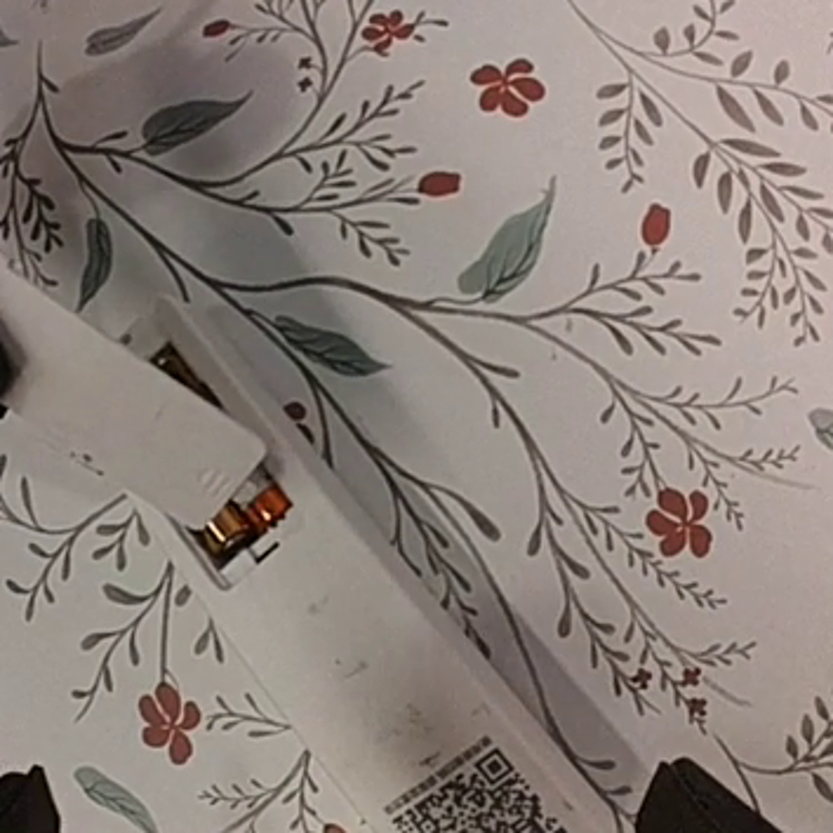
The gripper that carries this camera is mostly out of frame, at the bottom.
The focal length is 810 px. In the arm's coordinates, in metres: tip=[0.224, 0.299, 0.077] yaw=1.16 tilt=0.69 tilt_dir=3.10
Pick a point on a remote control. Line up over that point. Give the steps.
Remote control: pixel (391, 704)
Where the gripper would land: (419, 741)
Error right in the image ≈ -0.005 m
Error up in the image ≈ 0.007 m
Image right, in the arm's axes = (cos(yaw), sin(yaw)) = (cos(1.16), sin(1.16)) = (0.399, 0.917)
Image up, in the arm's axes = (-sin(yaw), cos(yaw)) = (-0.917, 0.399)
Move = error right * image right + error up * image up = -0.005 * (0.399, 0.917) + 0.007 * (-0.917, 0.399) = (-0.008, -0.002) m
Goal = tip + move = (0.224, 0.299) + (-0.008, -0.002) = (0.216, 0.297) m
Length of the move = sqrt((-0.008)^2 + (-0.002)^2) = 0.008 m
Lined up before moving (within 0.02 m)? 0.008 < 0.02, so yes
